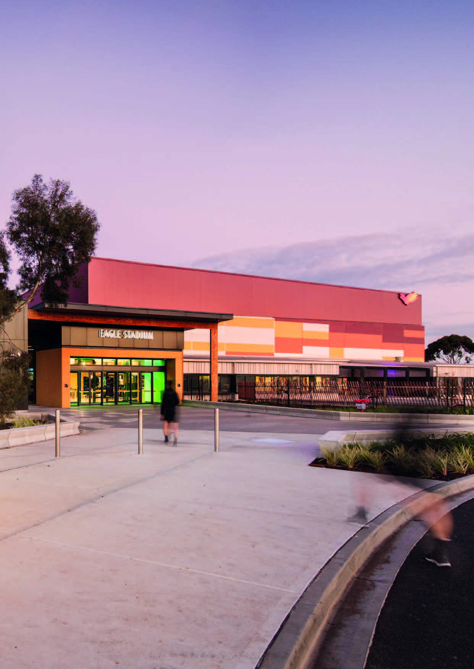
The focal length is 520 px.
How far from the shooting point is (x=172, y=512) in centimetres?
708

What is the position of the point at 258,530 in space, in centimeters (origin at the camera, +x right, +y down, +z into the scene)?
(27, 240, 635)

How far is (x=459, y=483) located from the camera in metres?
9.55

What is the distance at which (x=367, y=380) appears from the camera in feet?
196

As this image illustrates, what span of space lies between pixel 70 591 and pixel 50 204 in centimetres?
2007

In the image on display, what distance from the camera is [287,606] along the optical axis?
4234 mm

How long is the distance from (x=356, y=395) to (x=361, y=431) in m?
15.8

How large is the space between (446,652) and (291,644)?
1192 millimetres

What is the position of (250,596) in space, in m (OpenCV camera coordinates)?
(0.11, 2.25, 4.46)

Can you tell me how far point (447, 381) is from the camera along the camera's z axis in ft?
87.5

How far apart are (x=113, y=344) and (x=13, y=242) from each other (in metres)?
12.0

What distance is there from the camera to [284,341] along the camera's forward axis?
180 ft

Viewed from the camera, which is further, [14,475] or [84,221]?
[84,221]

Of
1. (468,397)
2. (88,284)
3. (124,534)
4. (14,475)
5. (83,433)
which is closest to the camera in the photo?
(124,534)

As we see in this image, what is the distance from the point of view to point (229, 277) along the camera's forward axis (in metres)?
54.3

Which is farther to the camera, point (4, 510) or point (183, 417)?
point (183, 417)

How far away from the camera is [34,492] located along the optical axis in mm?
8125

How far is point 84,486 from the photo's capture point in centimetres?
859

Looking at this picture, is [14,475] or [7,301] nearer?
[14,475]

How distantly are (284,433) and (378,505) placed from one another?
935 cm

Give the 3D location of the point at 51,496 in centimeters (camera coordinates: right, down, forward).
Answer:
(-281, 246, 789)

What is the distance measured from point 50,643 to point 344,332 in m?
57.4

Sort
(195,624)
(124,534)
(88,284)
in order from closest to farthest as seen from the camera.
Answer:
(195,624), (124,534), (88,284)
